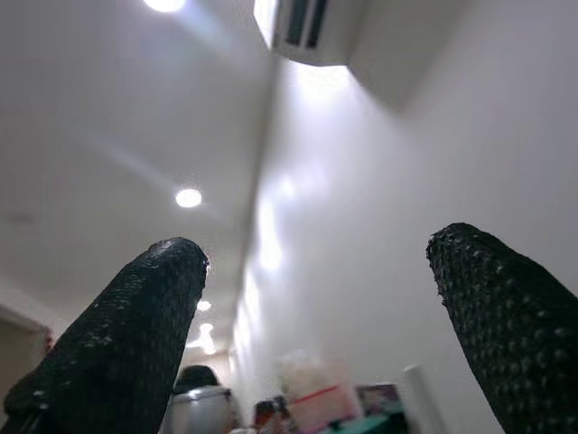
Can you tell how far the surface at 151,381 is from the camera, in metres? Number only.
0.066
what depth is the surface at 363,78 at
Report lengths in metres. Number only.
0.944
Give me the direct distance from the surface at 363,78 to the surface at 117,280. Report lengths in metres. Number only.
0.970
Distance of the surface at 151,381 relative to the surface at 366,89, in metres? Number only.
0.962
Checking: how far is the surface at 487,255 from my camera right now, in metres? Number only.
0.078
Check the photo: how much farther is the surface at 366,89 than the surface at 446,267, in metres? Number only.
0.842
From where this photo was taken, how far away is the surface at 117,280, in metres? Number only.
0.074
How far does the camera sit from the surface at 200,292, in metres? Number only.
0.098
